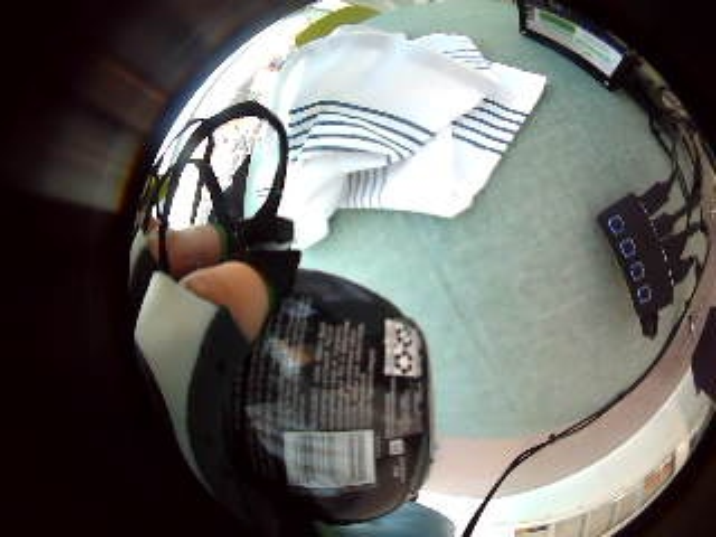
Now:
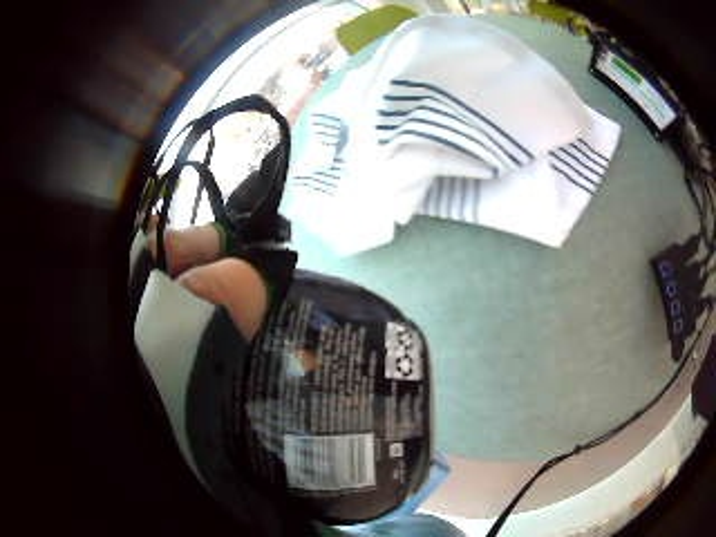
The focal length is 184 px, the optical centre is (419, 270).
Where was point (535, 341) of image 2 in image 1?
[461, 313]
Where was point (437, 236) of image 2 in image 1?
[360, 224]
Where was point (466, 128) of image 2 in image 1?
[355, 129]
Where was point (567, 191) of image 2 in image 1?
[467, 157]
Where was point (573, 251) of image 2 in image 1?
[487, 218]
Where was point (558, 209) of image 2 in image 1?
[457, 177]
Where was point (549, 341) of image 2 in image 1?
[476, 313]
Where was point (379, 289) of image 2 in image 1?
hidden
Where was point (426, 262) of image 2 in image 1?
[355, 248]
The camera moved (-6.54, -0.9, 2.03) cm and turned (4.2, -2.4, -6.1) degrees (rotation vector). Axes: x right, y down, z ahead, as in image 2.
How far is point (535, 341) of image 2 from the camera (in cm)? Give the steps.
Match in image 1: (461, 313)
Lens distortion: too large to triangulate
Depth by eye ≈ 13.7 cm
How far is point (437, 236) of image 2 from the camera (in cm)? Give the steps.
Match in image 1: (360, 224)
Lens distortion: small
Without the rotation = (360, 224) rotated by (-4.2, 2.4, 6.1) degrees = (374, 233)
Disparity in x = 374 - 437 = -63 px
Pixels from centre = 374 - 419 = -45 px
Depth = (focal length · move right - pixels from centre · move ahead) / disparity = (184 · (-6.54) - (-45) · 2.03) / (-63) = (-1203.36 - (-91.35)) / (-63) = -1112.01 / (-63) = 17.7 cm
